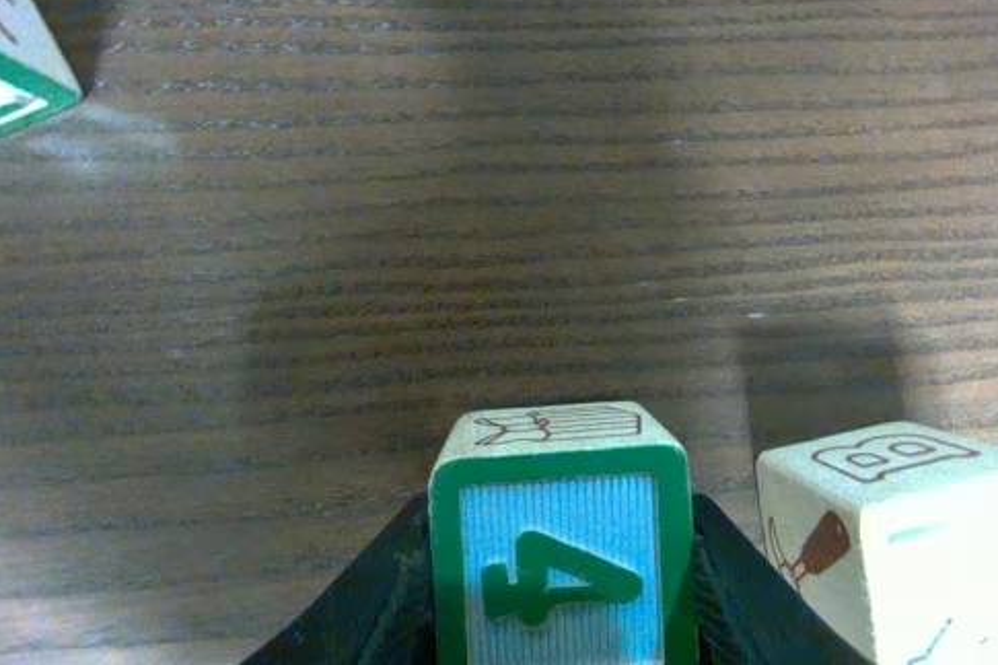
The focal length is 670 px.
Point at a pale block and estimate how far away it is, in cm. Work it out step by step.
Location: (558, 493)
Opposite edges: (433, 541), (692, 531)
Apparent span = sqrt((692 - 433)**2 + (541 - 531)**2) = 259 px
Real span ~ 2.9 cm
Depth = focal length * real span / apparent span = 670 * 2.9 / 259 = 7.5 cm
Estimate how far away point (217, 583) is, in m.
0.10
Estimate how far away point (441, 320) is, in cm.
10.4
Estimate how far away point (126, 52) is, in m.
0.10
